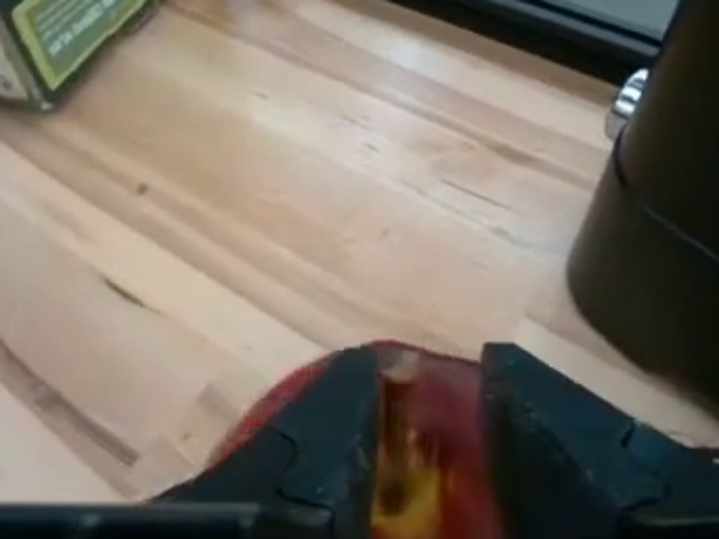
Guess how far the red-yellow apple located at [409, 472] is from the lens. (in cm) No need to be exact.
10 centimeters
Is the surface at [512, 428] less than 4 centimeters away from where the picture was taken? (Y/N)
N
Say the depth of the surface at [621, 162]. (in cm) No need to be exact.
18 centimeters
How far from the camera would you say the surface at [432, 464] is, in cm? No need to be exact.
10 centimeters
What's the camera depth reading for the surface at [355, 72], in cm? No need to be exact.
31 centimeters
